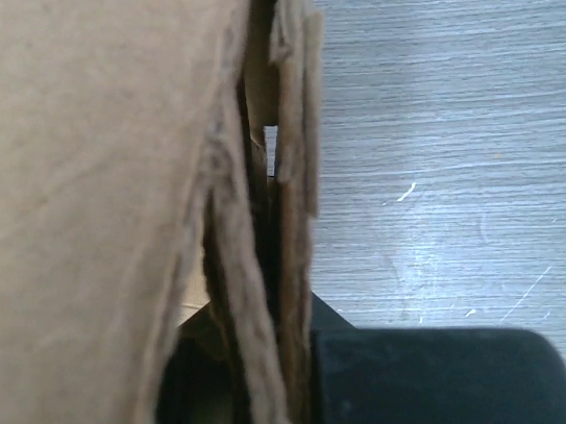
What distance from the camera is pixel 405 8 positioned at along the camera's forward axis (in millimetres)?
200

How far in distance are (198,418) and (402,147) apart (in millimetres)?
180

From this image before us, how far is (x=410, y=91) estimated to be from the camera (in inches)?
8.04

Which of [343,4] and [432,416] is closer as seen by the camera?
[432,416]

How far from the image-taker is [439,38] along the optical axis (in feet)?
0.658

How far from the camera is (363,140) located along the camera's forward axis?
20.9 cm

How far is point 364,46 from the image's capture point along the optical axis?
203 mm

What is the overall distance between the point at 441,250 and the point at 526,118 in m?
0.077

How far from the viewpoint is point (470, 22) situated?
199mm

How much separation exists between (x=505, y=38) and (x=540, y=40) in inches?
0.65

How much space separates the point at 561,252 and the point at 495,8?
4.94 inches

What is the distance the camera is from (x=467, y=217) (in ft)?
0.691

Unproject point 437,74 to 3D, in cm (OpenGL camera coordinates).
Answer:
(7.6, 6.8, -20.3)

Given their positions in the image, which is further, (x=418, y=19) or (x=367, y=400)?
(x=418, y=19)

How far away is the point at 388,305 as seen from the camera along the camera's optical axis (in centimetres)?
21.9

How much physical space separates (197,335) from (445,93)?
0.179m

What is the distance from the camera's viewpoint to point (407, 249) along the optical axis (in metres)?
0.214

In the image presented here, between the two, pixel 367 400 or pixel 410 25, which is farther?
pixel 410 25

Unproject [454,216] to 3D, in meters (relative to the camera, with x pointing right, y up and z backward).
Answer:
(0.088, -0.002, -0.211)

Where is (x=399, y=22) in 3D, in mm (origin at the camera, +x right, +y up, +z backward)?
(57, 93, -200)

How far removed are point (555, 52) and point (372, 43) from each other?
8.7 cm
